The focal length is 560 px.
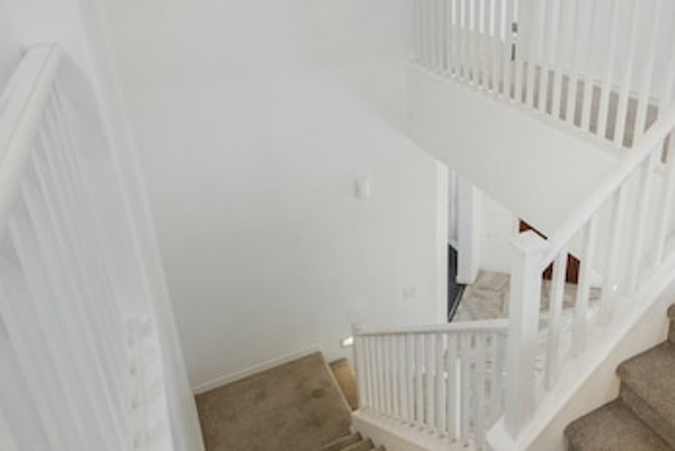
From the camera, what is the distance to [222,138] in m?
4.05

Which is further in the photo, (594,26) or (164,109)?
(164,109)

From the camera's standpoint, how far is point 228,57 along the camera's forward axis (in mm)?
3822

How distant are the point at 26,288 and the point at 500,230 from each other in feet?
24.6

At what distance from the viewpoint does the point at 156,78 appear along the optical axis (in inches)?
148

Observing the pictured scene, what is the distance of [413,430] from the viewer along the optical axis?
324cm

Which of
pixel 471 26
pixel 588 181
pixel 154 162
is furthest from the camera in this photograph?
pixel 154 162

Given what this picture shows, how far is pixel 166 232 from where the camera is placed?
421cm

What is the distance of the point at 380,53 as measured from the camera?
413 cm

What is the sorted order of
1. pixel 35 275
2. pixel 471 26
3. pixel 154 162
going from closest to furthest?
pixel 35 275, pixel 471 26, pixel 154 162

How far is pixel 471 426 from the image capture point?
2.72 m

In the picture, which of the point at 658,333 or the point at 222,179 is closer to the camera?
the point at 658,333

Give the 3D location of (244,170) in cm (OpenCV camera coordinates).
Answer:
(-63, -41, 419)

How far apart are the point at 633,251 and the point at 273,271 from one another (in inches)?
123

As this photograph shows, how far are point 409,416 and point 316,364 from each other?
176 centimetres

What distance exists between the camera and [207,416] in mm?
4639

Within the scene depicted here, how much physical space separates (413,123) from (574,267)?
14.1 ft

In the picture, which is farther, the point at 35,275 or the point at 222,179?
the point at 222,179

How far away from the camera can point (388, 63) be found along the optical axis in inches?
165

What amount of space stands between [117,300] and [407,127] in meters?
3.01

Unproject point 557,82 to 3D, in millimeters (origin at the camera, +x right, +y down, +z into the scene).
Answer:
(1085, -705, 2571)

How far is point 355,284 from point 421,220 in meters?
0.79

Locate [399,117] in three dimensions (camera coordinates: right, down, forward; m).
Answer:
(0.51, -0.86, 4.40)
